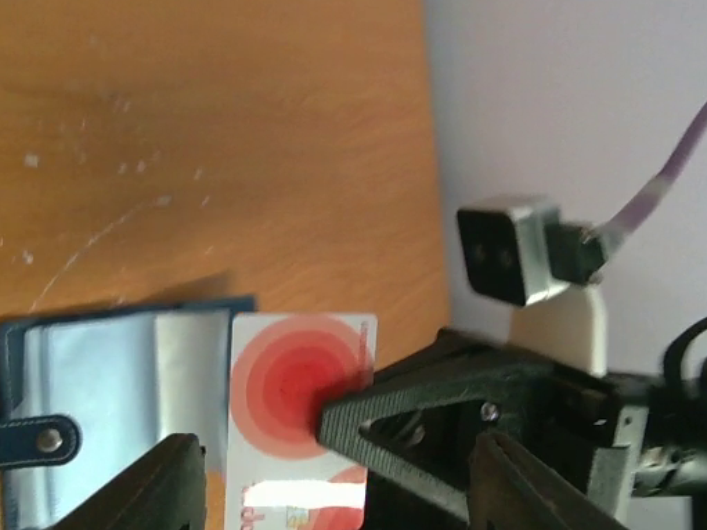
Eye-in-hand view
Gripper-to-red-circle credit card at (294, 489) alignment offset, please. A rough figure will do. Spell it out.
left one centimetre and down nine centimetres
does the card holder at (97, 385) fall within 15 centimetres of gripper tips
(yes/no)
no
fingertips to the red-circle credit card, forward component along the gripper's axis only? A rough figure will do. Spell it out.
seven centimetres
